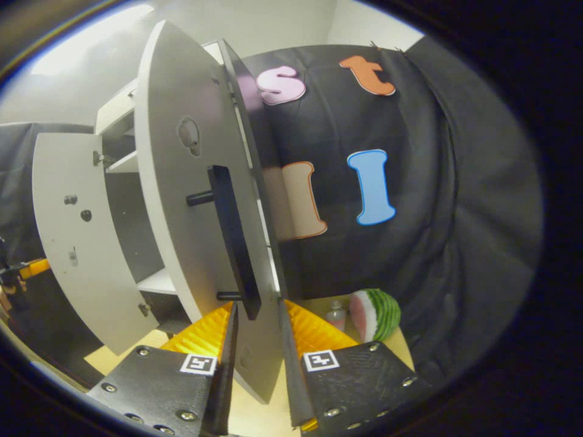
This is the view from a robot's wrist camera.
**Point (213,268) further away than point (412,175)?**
no

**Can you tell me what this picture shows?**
A robot gripper with orange and black fingers is reaching toward the dark handle of an open grey cabinet door, with colourful letter cutouts on a black cloth behind it.

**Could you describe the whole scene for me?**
Through a round fisheye view, a two-fingered gripper with square black-and-white markers is close to a grey cabinet door with a long dark handle, and the cabinet stands open with white shelves inside. Behind it hangs a black cloth decorated with pink, orange, tan and blue letter shapes. A watermelon slice sits on a pale yellowish surface to the right of the gripper.

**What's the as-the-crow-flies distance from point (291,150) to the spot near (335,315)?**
0.589 meters

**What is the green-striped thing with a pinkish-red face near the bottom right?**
It looks like a watermelon slice, probably a toy or plush one.

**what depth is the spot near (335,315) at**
0.518 meters

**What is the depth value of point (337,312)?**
0.523 meters

